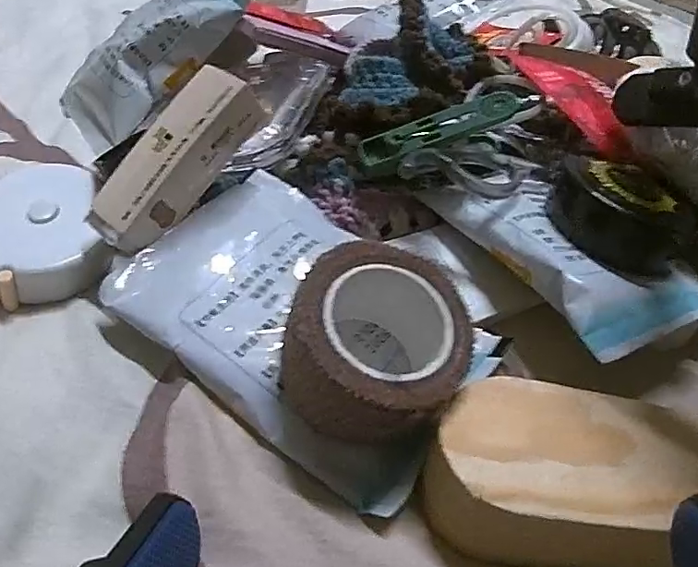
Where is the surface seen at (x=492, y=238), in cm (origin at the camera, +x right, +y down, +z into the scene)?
(4.2, -1.4, 16.4)

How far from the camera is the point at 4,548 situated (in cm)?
9.8

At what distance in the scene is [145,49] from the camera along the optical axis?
0.708 feet

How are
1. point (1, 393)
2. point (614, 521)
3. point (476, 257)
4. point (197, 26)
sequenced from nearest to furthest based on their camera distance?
point (614, 521) → point (1, 393) → point (476, 257) → point (197, 26)

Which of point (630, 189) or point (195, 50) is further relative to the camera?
point (195, 50)

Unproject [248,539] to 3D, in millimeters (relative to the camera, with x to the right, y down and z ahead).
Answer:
(-23, 54, 112)

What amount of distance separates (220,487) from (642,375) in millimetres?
132

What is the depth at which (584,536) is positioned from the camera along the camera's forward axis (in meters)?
0.10

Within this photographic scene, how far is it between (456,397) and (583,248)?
6.7cm

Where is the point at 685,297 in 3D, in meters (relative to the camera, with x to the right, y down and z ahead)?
(0.105, 0.003, 0.157)

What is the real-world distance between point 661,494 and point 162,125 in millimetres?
160

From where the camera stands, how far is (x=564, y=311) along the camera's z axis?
0.14 meters

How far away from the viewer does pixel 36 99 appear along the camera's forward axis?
9.50 inches

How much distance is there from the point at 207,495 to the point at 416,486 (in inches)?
1.91

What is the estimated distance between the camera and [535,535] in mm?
105

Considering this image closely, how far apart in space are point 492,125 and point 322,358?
10.0 centimetres

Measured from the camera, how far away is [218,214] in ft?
0.54

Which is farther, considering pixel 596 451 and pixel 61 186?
pixel 61 186

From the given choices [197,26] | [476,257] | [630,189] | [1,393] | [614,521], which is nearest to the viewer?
[614,521]

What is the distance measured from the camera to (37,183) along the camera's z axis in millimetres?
170

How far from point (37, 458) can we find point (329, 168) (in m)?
0.12

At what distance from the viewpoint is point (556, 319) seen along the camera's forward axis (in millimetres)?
175

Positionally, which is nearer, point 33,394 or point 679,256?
point 33,394
